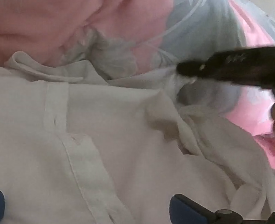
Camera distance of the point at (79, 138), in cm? ~19.9cm.
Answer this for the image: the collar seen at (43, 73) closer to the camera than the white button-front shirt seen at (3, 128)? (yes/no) No.
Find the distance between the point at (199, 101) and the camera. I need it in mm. ~356mm.
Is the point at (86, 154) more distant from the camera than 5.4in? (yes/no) Yes.
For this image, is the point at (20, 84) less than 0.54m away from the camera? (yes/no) Yes.
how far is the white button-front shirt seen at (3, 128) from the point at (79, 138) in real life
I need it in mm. ~61mm.
